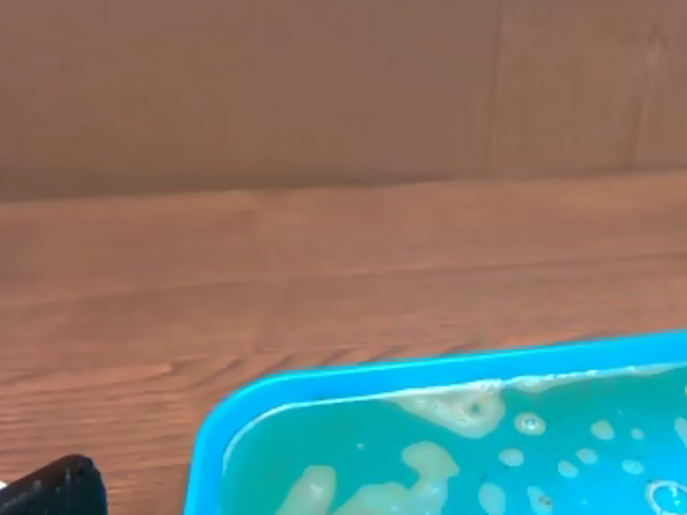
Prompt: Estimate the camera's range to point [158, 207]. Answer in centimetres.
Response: 60.2 centimetres

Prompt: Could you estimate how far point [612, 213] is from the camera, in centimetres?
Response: 54.8 centimetres

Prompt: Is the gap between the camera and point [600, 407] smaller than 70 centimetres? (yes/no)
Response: yes

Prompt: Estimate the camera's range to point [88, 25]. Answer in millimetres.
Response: 556 millimetres

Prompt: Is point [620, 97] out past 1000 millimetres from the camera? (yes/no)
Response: no

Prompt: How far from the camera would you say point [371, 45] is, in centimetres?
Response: 56.0 centimetres

